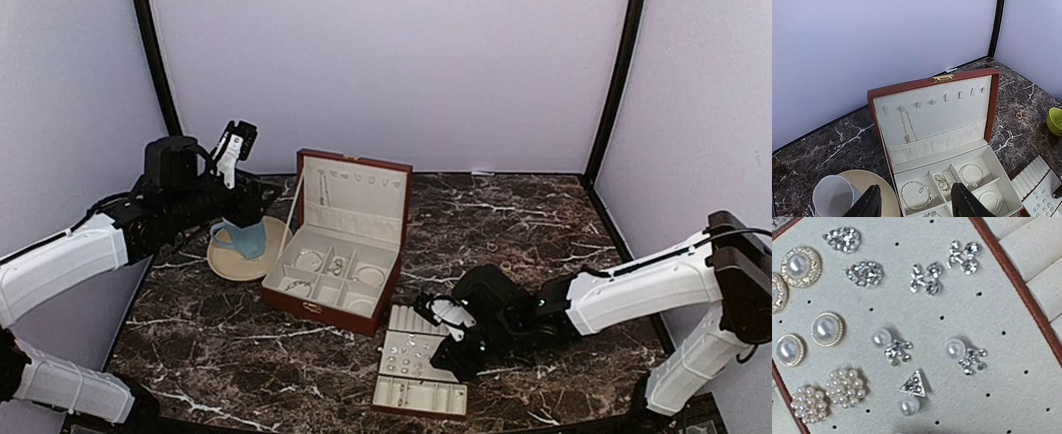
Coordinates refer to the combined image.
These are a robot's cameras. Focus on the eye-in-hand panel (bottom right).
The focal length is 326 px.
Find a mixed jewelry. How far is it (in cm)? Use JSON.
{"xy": [864, 273], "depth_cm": 10.8}
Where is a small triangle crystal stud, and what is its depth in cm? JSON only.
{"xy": [910, 386], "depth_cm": 10.0}
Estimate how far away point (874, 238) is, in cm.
10.9
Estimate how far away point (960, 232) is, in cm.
10.4
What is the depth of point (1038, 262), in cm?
9.7
